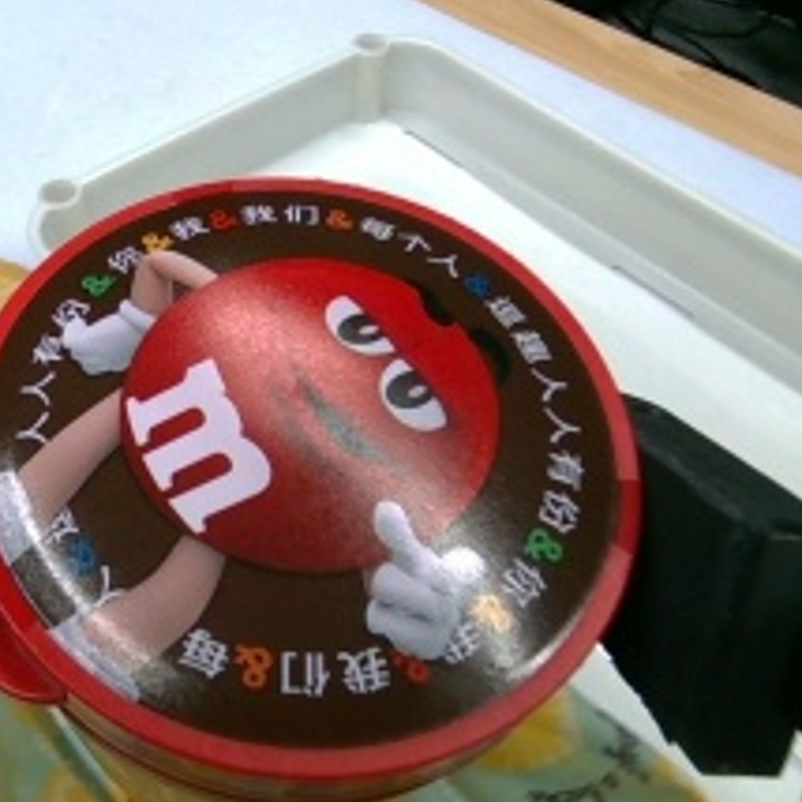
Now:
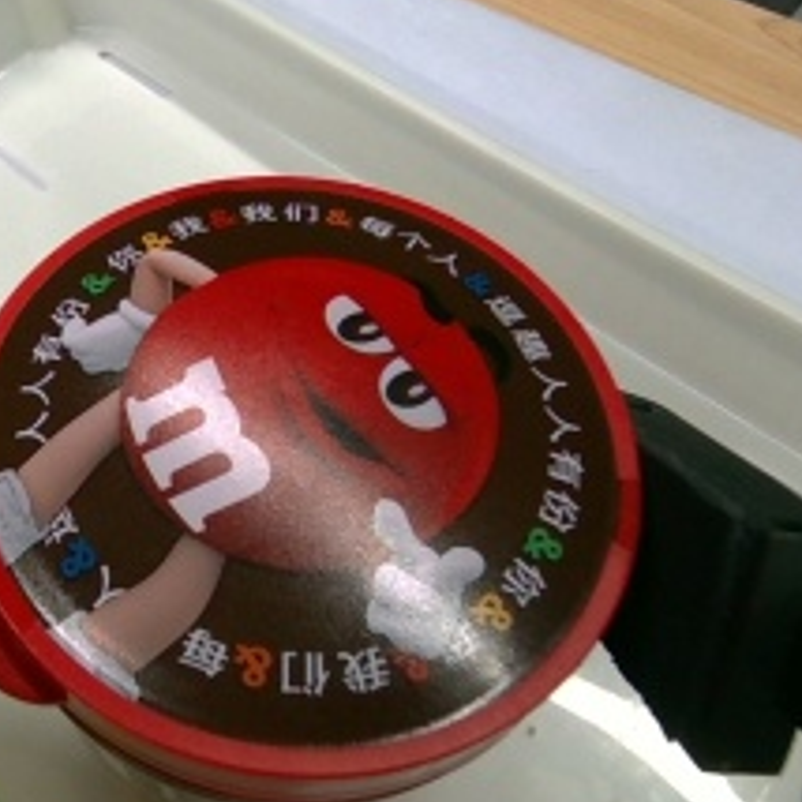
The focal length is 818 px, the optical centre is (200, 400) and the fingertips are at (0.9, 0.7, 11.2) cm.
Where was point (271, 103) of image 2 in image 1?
[545, 177]
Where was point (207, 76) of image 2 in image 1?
[492, 154]
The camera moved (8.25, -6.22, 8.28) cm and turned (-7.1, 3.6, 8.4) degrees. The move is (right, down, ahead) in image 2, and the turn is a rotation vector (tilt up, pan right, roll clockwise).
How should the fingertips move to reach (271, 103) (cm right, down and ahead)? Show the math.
In image 1: (545, 177)
Lens distortion: small
With the camera's turn undone = (545, 177) rotated by (7.1, -3.6, -8.4) degrees = (456, 24)
Disparity in x = 456 - 271 = 185 px
Pixels from centre = 456 - 200 = 256 px
Depth = (focal length * move right - pixels from centre * move ahead) / disparity = (818 * 8.25 - 256 * 8.28) / 185 = (6748.5 - 2119.68) / 185 = 4628.82 / 185 = 25.0 cm
Right of the camera = (x - centre x) * depth / focal length = (271 - 200) * 25.0 / 818 = 2.2 cm
Down from the camera = (y - centre y) * depth / focal length = (103 - 400) * 25.0 / 818 = -9.1 cm
From the fingertips = (right, down, depth) - fingertips = (2.2, -9.1, 25.0) - (0.9, 0.7, 11.2) = (1.3, -9.8, 13.8) cm
Between the fingers? no
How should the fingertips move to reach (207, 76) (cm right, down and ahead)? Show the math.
In image 1: (492, 154)
Lens distortion: small
With the camera's turn undone = (492, 154) rotated by (7.1, -3.6, -8.4) degrees = (401, 7)
Disparity in x = 401 - 207 = 194 px
Pixels from centre = 401 - 200 = 201 px
Depth = (focal length * move right - pixels from centre * move ahead) / disparity = (818 * 8.25 - 201 * 8.28) / 194 = (6748.5 - 1664.28) / 194 = 5084.22 / 194 = 26.2 cm
Right of the camera = (x - centre x) * depth / focal length = (207 - 200) * 26.2 / 818 = 0.2 cm
Down from the camera = (y - centre y) * depth / focal length = (76 - 400) * 26.2 / 818 = -10.4 cm
From the fingertips = (right, down, depth) - fingertips = (0.2, -10.4, 26.2) - (0.9, 0.7, 11.2) = (-0.7, -11.1, 15.0) cm
Between the fingers? no
